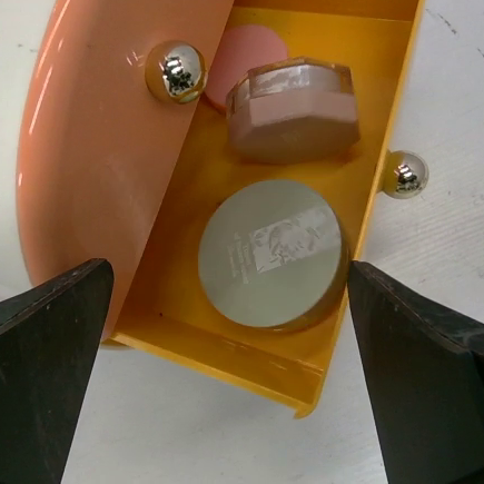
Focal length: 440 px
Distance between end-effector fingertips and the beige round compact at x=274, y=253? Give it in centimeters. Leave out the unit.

6.1

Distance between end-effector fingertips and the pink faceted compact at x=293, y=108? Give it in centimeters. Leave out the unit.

8.7

